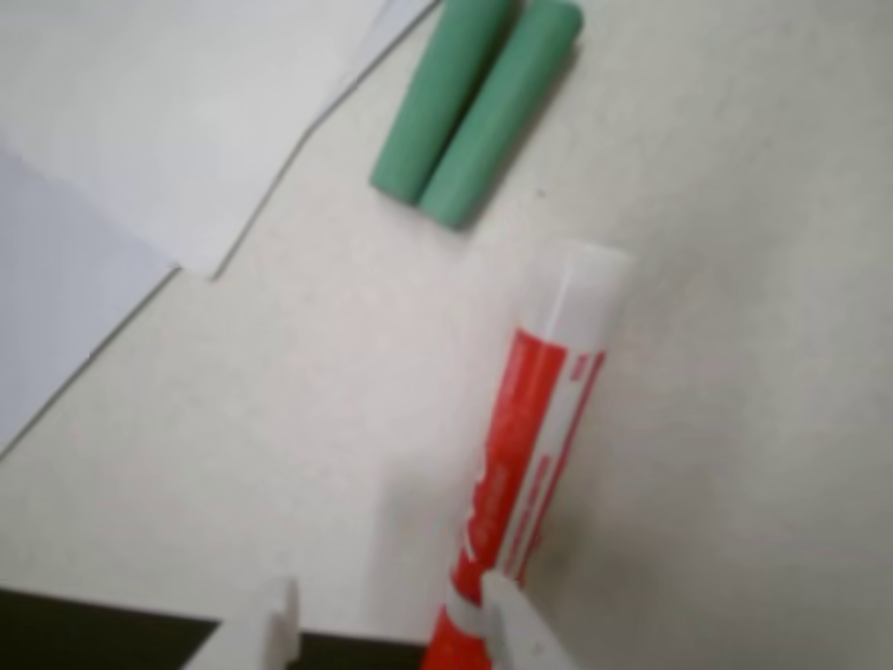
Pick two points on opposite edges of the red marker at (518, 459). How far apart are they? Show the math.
Actual span ≈ 1.5 cm
Edges: (486, 450), (560, 471)
Span in the image = √((560 - 486)² + (471 - 450)²) = 77 px
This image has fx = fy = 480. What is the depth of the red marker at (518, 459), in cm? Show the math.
Distance = focal length · actual span / span in the image = 480 · 1.5 / 77 = 9.4 cm
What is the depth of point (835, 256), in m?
0.099
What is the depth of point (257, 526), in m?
0.120
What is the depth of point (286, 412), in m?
0.110
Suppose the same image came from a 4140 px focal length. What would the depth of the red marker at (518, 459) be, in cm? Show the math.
Distance = focal length · actual span / span in the image = 4140 · 1.5 / 77 = 80.6 cm
